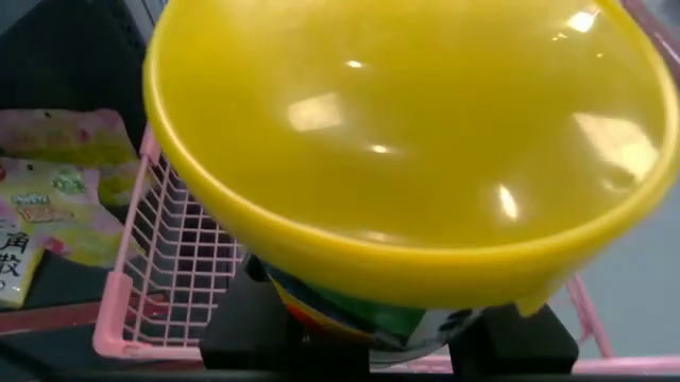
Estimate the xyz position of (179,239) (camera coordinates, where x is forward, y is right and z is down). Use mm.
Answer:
(479, -218, 66)

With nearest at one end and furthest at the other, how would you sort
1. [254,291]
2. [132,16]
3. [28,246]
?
[254,291] < [132,16] < [28,246]

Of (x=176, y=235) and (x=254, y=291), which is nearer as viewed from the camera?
(x=254, y=291)

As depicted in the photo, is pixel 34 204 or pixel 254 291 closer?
pixel 254 291

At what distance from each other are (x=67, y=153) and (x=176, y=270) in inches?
9.33

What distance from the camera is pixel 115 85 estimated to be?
1.549ft

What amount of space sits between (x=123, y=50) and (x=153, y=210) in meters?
0.211

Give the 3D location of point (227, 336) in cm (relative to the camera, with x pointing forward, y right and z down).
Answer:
(7.2, -2.3, 3.0)

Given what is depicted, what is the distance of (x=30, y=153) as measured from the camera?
48.9 cm

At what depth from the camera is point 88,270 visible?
55.9 cm

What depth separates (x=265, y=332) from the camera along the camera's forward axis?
0.073 metres

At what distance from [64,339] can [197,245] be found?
30.4 cm

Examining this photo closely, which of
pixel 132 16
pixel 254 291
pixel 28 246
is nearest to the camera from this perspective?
pixel 254 291

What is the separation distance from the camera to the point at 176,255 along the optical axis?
0.469 meters

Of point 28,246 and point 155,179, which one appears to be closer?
point 155,179

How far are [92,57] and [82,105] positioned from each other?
7.8 cm

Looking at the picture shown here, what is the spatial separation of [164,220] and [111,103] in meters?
0.182

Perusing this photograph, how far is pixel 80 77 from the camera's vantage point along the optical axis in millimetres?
463

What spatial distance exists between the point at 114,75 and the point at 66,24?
2.77 inches

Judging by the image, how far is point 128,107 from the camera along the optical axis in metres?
0.492

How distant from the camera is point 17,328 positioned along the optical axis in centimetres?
54.1

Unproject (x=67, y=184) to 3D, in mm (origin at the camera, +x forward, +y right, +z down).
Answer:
(436, -339, -9)

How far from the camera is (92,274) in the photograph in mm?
556
